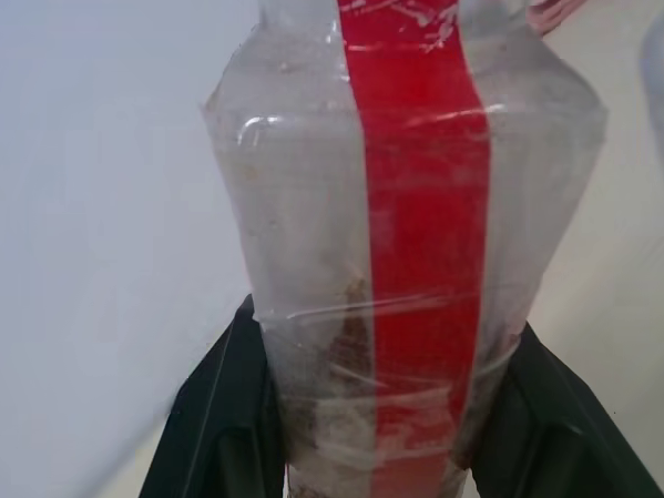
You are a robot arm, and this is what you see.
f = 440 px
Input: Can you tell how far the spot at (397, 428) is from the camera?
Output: 2.4 inches
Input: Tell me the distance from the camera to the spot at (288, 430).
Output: 2.6 inches
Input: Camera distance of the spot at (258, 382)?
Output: 2.4 inches
